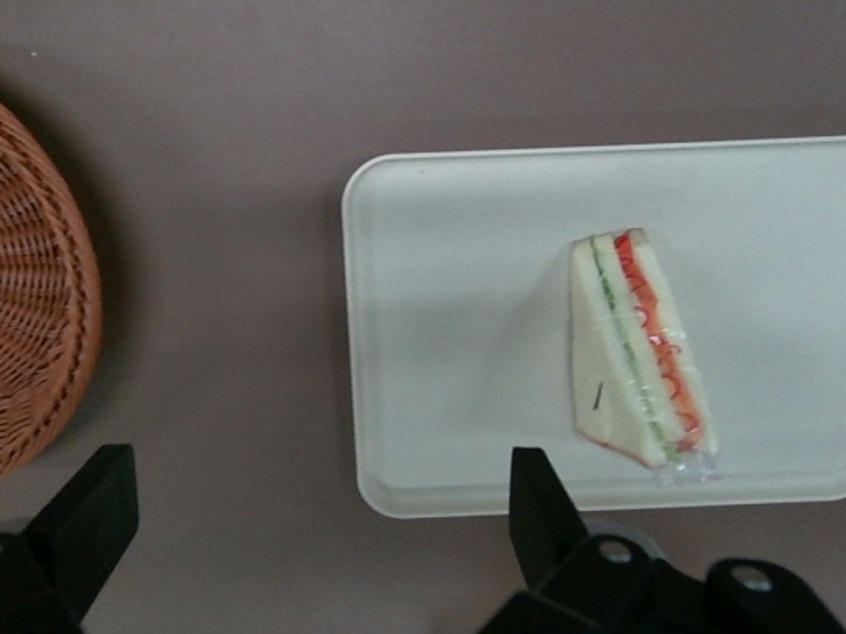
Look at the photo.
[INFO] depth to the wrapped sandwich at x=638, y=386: 36.3 cm.
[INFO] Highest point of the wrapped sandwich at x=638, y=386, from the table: 10.3 cm.
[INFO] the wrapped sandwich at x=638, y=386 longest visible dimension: 14.5 cm.
